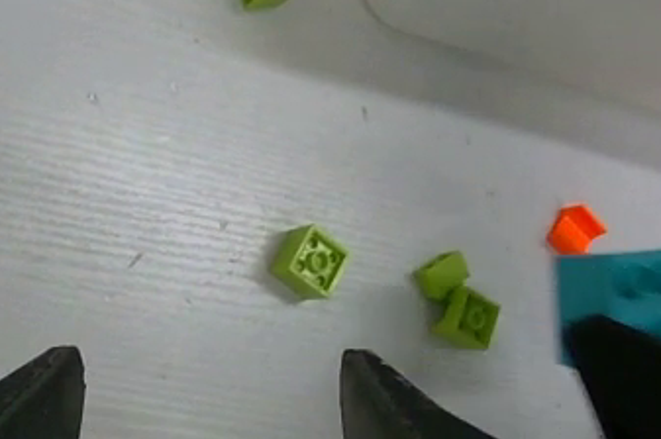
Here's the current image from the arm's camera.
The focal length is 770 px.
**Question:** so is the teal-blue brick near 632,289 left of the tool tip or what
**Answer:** No.

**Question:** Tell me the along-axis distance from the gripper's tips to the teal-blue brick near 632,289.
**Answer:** 0.044 meters along the approach axis.

